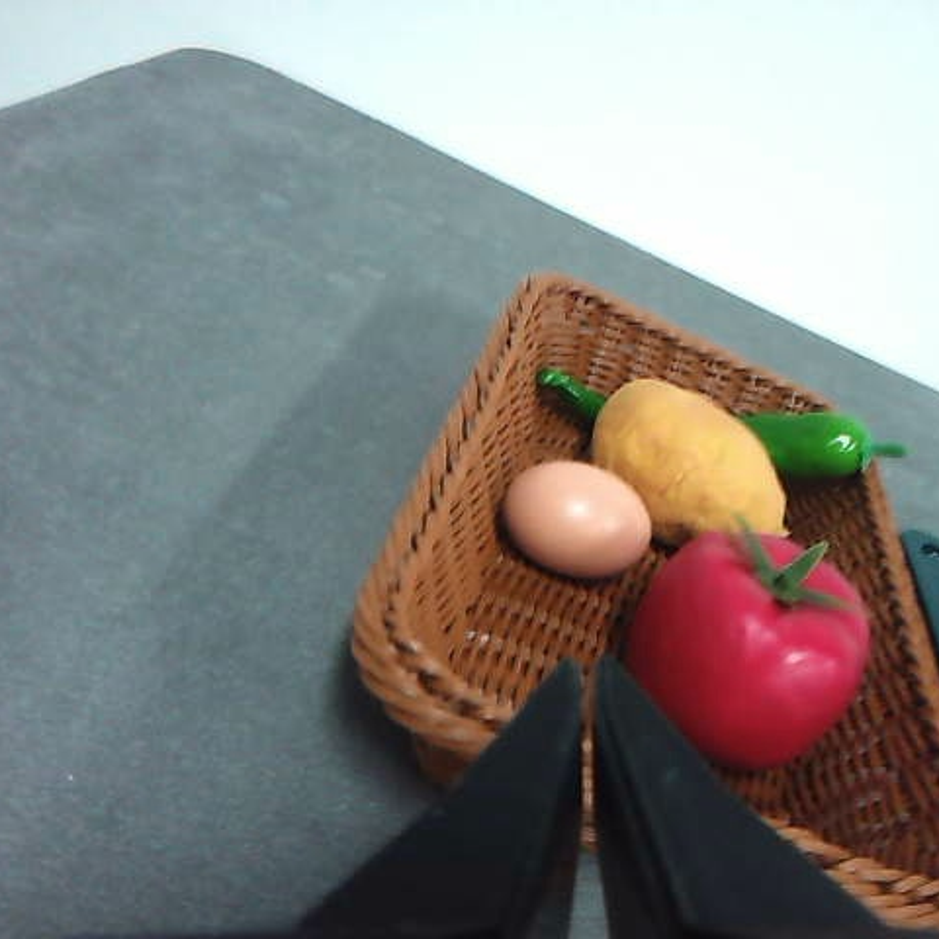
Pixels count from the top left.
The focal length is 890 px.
### Along the gripper's pointing direction, how far is the fingertip plane from the green pepper?
29.4 centimeters.

### How far ahead of your fingertips is the pale pink fruit @ x=574, y=517, counting only the way the gripper faces?
19.8 centimeters.

### I want to know the distance between the gripper fingertips and the deep-red tomato.
15.6 centimeters.

### Depth of the orange-yellow fruit @ x=689, y=464 from the viewer?
36.4 centimeters.

### The orange-yellow fruit @ x=689, y=464 left of the gripper?
No.

